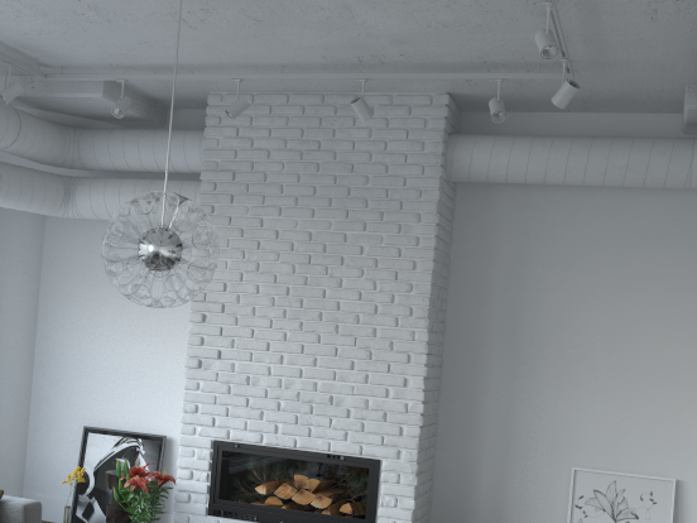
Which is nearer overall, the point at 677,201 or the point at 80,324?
the point at 677,201

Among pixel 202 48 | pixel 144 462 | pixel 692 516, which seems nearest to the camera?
pixel 202 48

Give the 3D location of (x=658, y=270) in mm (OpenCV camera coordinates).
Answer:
(1990, 68, 7469)

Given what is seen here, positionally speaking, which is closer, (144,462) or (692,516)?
(692,516)

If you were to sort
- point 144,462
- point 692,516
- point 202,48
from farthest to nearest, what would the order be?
point 144,462, point 692,516, point 202,48

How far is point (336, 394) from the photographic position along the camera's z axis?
7.33 meters

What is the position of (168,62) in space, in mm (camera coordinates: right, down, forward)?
(-1120, -1236, 6959)

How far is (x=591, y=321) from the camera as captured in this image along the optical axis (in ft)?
24.7

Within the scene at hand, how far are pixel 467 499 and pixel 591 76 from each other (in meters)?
2.90

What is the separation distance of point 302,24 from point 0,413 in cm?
418

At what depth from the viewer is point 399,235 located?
7.31 meters

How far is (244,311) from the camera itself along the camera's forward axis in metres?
7.53

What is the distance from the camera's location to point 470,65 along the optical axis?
658cm

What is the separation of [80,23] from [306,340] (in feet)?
8.29

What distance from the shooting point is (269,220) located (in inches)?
297

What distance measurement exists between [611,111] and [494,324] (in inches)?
62.3

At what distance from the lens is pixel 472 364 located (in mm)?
7712

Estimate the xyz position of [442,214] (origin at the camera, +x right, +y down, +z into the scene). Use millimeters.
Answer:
(604, -304, 7395)

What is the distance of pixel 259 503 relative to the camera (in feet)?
24.3

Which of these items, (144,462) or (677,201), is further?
(144,462)

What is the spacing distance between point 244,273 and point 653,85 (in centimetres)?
281

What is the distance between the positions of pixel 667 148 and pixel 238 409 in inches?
125

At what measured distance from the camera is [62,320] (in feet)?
28.0
